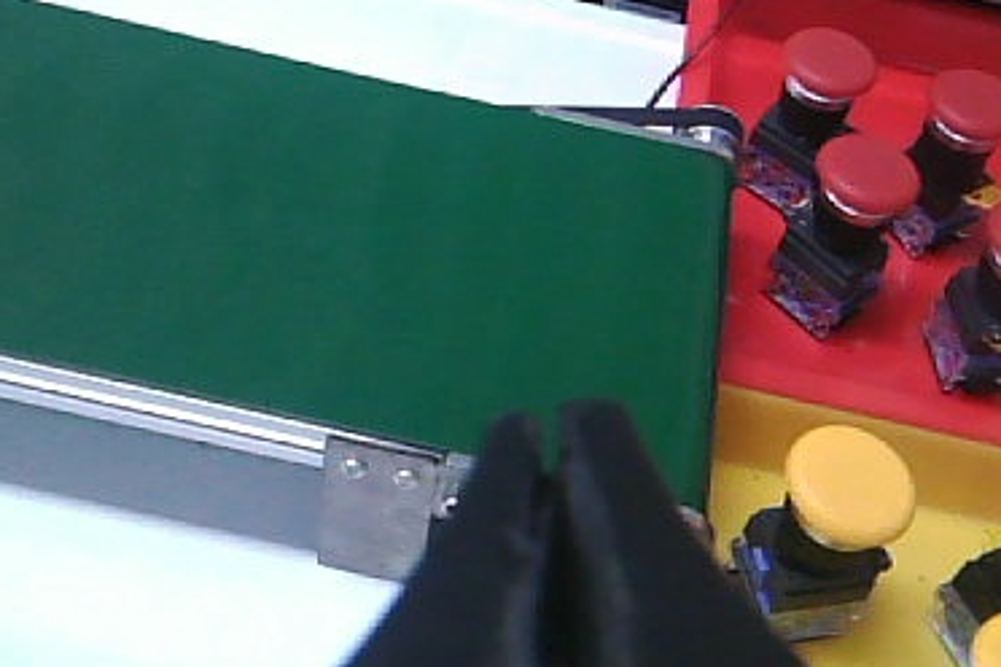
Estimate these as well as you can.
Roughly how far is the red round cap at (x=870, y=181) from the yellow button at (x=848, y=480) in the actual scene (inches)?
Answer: Roughly 5 inches.
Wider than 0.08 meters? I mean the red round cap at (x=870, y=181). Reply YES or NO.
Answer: NO
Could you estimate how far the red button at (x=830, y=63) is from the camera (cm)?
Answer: 52 centimeters from the camera.
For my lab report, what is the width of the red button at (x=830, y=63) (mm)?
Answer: About 35 millimeters across.
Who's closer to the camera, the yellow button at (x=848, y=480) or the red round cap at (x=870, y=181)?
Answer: That would be the yellow button.
